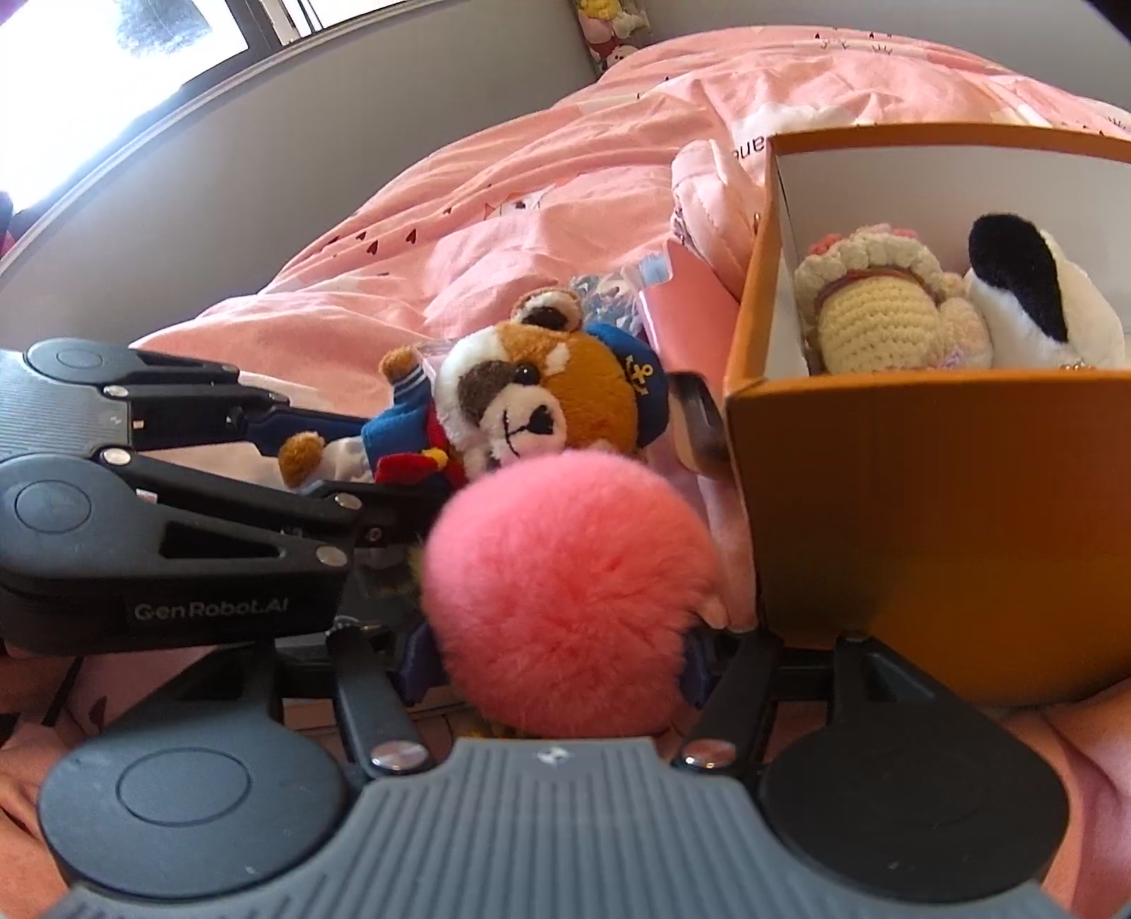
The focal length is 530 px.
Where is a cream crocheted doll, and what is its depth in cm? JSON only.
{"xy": [877, 301], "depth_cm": 15.4}
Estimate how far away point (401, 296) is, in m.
0.411
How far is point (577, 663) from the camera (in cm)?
10.1
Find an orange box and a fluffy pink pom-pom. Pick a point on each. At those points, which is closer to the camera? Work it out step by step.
Orange box: pixel (952, 514), depth ≈ 7.2 cm
Fluffy pink pom-pom: pixel (567, 575), depth ≈ 10.4 cm
Compare the depths: 7.2 < 10.4
Answer: orange box
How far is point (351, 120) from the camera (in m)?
1.137
